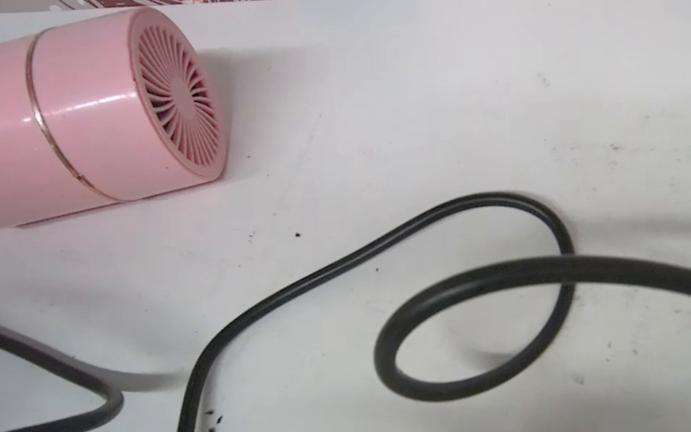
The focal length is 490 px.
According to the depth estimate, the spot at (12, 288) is twenty-six centimetres from the camera.
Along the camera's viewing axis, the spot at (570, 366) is fifteen centimetres out.
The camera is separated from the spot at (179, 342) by twenty-one centimetres.
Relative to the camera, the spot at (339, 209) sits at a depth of twenty-two centimetres.
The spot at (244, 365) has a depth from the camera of nineteen centimetres.
